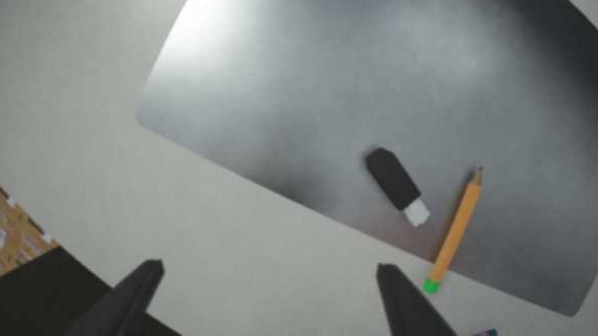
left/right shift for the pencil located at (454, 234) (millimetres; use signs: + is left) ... -109
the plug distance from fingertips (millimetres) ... 110
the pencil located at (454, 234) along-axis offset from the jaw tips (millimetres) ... 83
